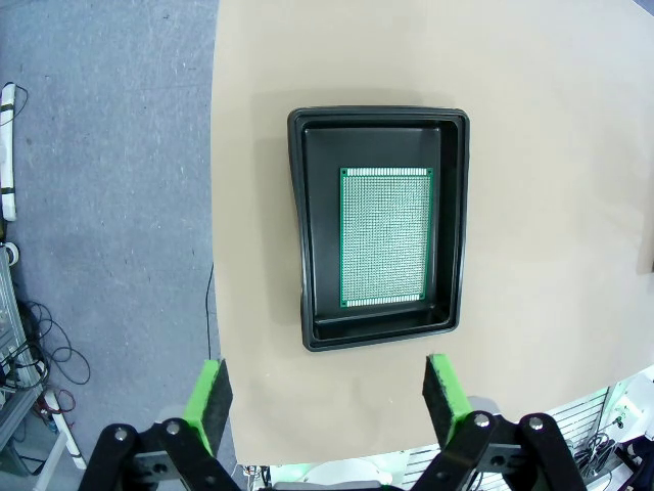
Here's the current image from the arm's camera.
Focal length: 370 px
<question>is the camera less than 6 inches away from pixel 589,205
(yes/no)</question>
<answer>No.</answer>
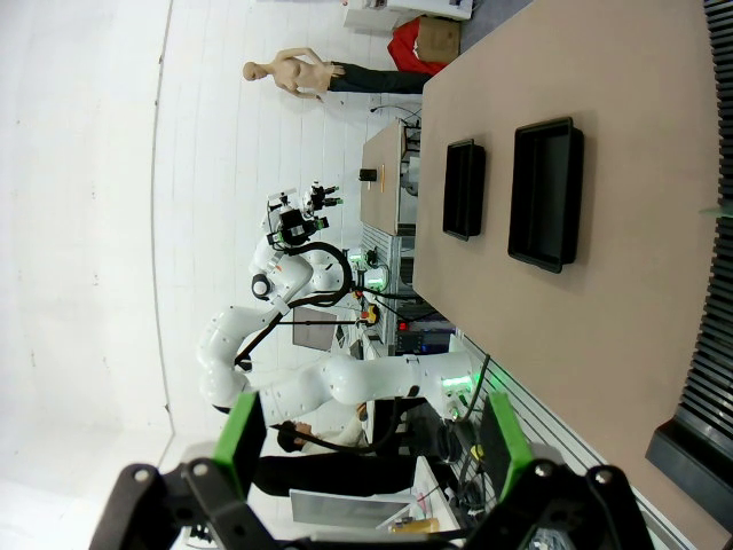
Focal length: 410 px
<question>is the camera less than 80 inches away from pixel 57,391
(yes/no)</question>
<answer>No.</answer>
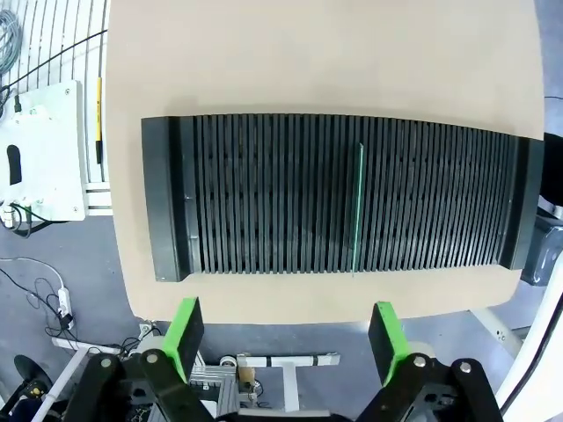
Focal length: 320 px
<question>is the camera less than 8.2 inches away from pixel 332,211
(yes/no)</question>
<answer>No.</answer>
